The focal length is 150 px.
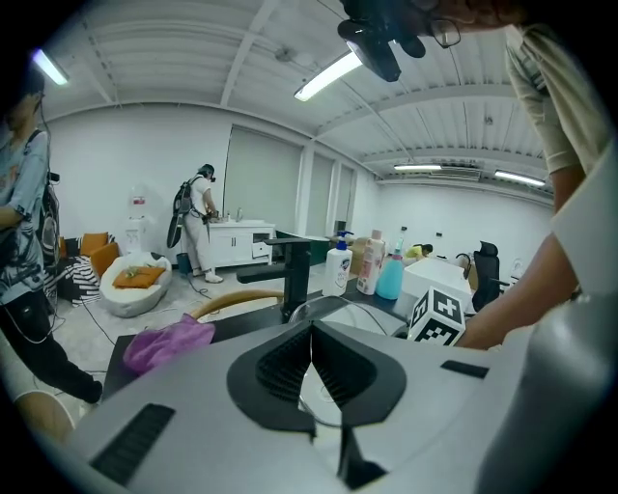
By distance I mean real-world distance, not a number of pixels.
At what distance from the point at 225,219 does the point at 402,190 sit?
16.131 feet

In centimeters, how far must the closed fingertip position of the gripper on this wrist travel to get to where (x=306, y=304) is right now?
24.2

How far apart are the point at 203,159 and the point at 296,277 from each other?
8.682 feet

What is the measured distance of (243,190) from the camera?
7.786 feet

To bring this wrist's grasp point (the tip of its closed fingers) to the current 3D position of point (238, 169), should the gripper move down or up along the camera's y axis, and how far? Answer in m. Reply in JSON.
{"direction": "up", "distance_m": 1.430}

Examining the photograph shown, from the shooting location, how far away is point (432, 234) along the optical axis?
3.404 m

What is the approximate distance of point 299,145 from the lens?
2731 millimetres

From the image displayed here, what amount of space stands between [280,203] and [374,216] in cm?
353.5

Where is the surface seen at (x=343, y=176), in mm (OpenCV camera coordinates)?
(998, -2014, 3771)

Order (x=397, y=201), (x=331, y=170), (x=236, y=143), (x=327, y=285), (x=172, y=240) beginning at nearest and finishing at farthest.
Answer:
(x=327, y=285)
(x=172, y=240)
(x=236, y=143)
(x=331, y=170)
(x=397, y=201)

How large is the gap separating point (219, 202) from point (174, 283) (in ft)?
4.693

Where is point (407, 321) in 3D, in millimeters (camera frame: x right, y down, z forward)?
(272, 204, 325)

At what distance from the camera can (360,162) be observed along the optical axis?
353.2cm

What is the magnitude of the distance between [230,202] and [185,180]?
31.77 inches

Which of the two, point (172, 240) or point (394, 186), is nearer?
point (172, 240)

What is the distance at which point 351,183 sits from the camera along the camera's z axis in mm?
4024

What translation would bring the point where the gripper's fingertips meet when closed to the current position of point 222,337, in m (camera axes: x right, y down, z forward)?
(-0.175, 0.123, 0.123)

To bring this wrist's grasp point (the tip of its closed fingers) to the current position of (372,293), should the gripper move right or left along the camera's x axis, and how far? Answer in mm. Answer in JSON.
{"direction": "right", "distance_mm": 210}

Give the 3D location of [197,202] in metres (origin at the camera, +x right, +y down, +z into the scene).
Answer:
(-1.390, -0.573, 1.525)

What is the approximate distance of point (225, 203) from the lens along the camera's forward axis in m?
2.235

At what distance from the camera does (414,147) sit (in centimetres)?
238.9

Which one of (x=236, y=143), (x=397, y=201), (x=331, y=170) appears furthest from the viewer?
(x=397, y=201)

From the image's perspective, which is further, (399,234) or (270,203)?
(399,234)

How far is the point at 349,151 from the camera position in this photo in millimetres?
3217

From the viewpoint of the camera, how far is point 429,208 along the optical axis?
134.41 inches

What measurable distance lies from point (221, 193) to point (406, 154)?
393.5cm

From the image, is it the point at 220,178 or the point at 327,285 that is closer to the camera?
the point at 327,285
